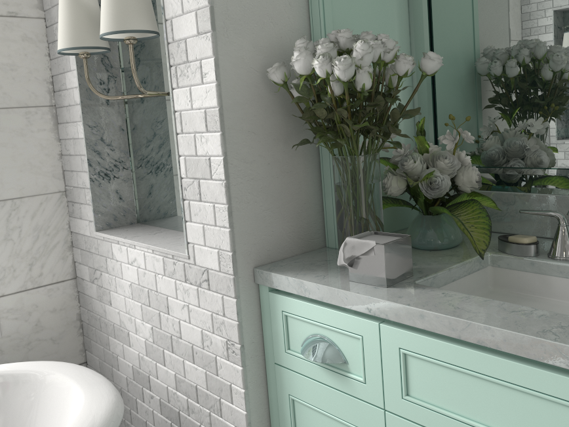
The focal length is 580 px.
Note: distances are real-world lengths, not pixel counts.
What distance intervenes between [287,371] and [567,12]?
1.27 meters

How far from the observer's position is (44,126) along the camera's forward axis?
2.43 m

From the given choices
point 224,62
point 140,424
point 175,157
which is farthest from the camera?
point 140,424

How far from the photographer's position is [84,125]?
7.41 ft

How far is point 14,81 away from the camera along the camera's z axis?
2.34m

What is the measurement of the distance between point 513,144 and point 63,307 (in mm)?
1941

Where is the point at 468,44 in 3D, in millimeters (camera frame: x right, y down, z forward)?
(590, -542, 1826)

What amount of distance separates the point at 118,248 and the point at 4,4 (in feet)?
3.57

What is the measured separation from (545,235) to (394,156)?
0.51m

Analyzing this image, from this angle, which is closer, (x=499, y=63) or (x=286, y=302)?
(x=286, y=302)

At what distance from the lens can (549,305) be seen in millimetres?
1502

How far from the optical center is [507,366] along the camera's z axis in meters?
1.11

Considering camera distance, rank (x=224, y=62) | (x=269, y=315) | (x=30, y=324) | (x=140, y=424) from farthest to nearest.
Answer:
(x=30, y=324)
(x=140, y=424)
(x=269, y=315)
(x=224, y=62)

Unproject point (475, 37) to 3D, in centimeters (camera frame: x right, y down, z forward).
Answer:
(61, -56, 180)

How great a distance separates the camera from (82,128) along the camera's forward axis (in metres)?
2.26

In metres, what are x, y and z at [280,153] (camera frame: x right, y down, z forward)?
(-0.01, -0.18, 1.71)

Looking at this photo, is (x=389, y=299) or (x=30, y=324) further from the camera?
(x=30, y=324)

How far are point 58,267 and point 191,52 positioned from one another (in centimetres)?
135

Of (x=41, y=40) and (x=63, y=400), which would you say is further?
(x=41, y=40)

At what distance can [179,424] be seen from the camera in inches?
80.2

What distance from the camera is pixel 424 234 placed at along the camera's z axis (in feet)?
5.59

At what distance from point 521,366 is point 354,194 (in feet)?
2.04

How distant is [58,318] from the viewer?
8.36 ft
